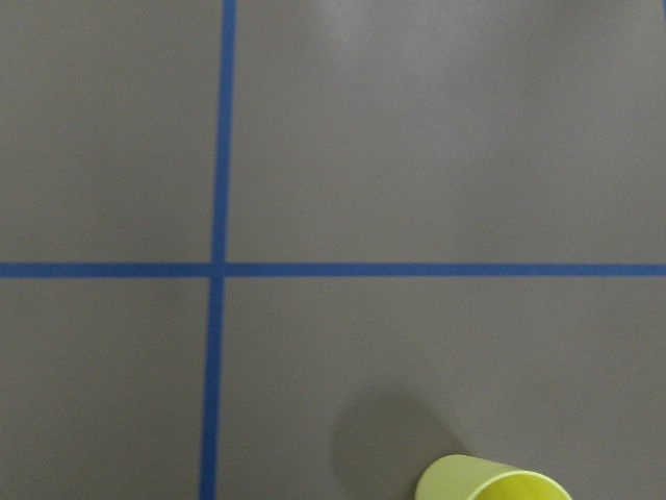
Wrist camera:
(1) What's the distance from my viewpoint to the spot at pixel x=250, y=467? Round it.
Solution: 29 centimeters.
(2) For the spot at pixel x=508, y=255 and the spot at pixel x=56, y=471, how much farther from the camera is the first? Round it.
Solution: 7 centimeters.
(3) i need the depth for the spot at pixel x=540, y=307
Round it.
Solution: 34 centimeters.
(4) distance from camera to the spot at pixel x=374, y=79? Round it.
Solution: 34 centimeters.
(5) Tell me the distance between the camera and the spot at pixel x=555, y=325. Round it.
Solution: 34 centimeters.
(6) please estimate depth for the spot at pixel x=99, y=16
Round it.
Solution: 31 centimeters.
